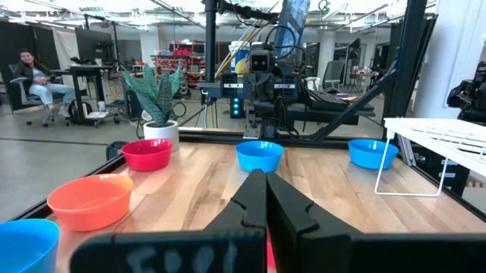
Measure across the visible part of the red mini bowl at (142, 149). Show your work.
Actual size ~ 8.8 cm
Opposite edges: (124, 157), (171, 153)
Size in the image = sqrt((171 - 124)**2 + (157 - 153)**2) = 47 px
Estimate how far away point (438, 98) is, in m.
1.247
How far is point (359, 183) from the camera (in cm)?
43.4
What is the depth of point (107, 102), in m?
3.801
